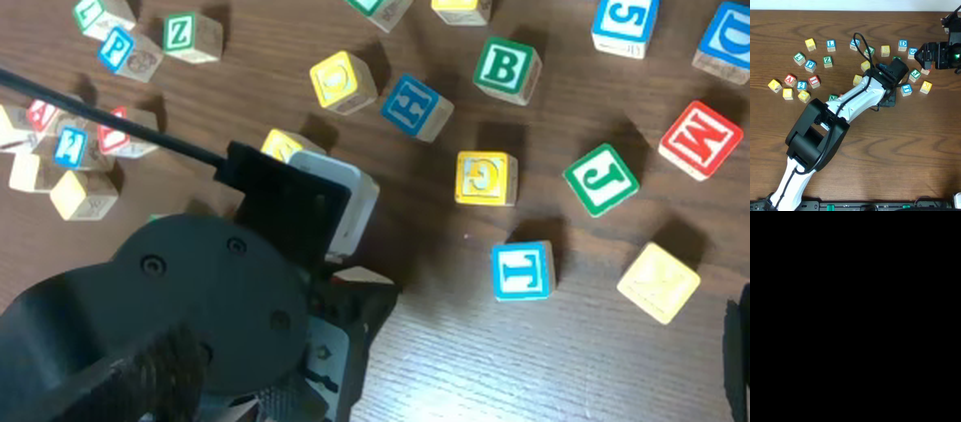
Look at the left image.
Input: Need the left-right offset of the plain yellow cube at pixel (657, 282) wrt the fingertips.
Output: Right by 0.106 metres.
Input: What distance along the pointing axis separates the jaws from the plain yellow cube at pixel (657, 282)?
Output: ~0.145 metres.
